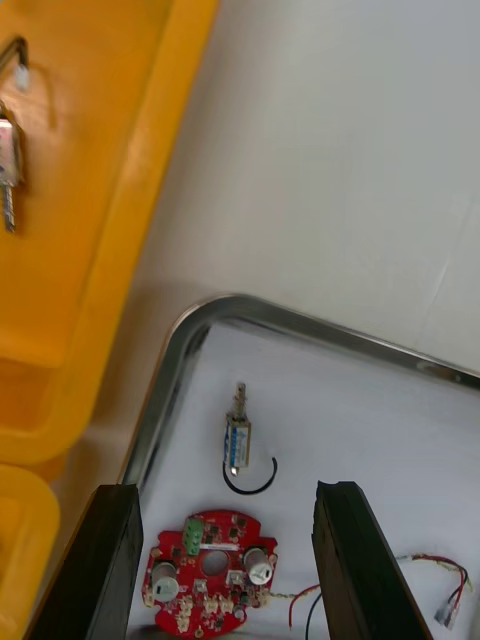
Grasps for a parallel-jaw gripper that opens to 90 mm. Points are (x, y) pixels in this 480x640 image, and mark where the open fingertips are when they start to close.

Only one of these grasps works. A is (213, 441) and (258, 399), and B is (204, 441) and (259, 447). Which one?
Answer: B

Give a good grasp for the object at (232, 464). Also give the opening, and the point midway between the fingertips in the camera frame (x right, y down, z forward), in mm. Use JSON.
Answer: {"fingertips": [[208, 427], [261, 428]], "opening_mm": 36, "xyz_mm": [3, 76, 254]}

